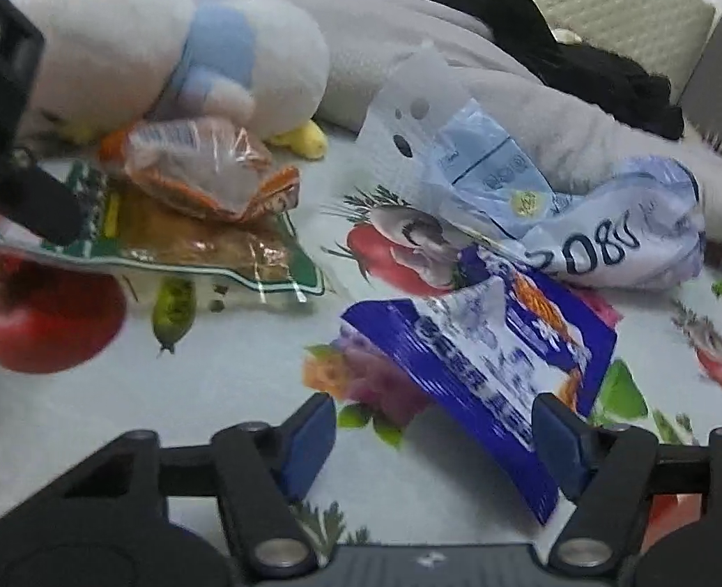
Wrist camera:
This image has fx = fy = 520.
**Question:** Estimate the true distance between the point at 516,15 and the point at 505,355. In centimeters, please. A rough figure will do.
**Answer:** Best guess: 59 centimeters.

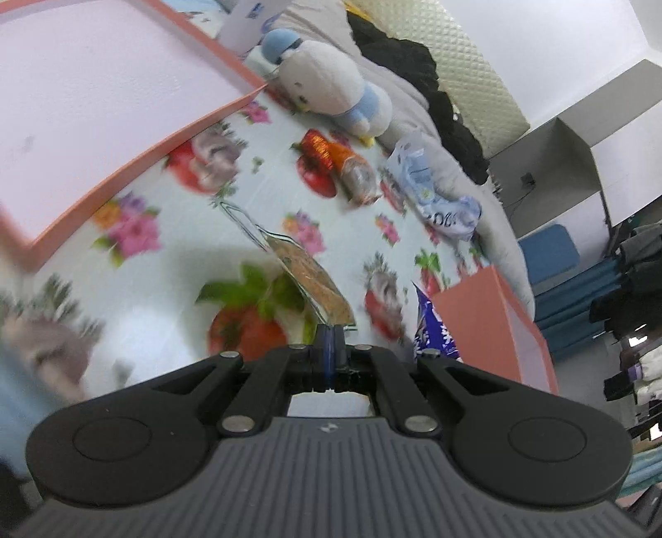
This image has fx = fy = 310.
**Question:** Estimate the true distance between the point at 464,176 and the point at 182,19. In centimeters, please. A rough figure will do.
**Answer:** Best guess: 74 centimeters.

